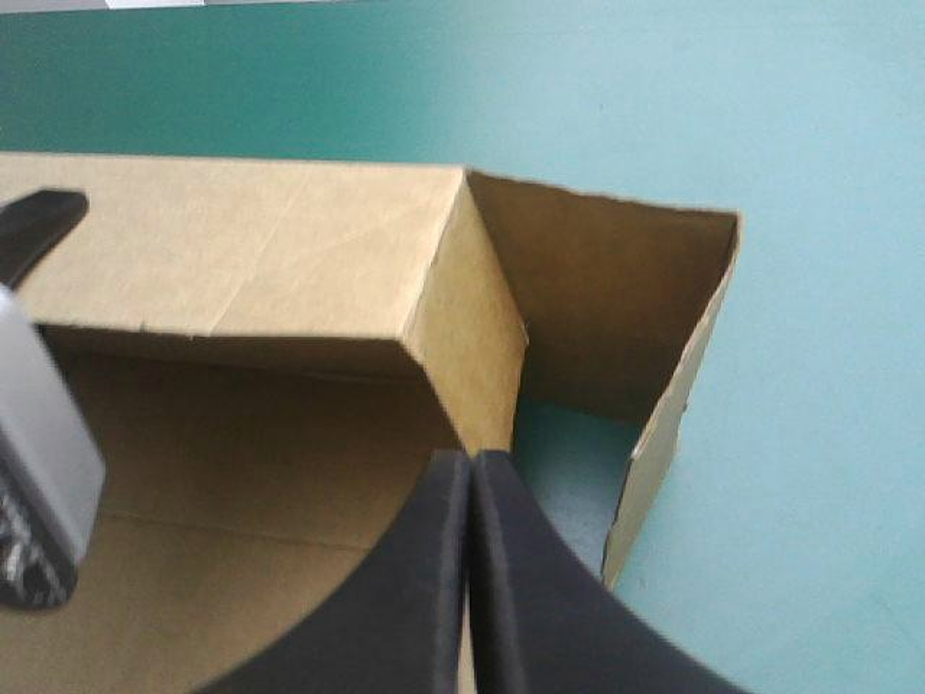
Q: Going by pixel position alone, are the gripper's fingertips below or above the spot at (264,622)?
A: Above.
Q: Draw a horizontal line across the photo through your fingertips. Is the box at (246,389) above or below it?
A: Above.
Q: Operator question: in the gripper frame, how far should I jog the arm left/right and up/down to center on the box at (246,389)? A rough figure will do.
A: Left by 135 mm, down by 127 mm.
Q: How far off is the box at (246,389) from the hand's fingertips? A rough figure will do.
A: ~346 mm.
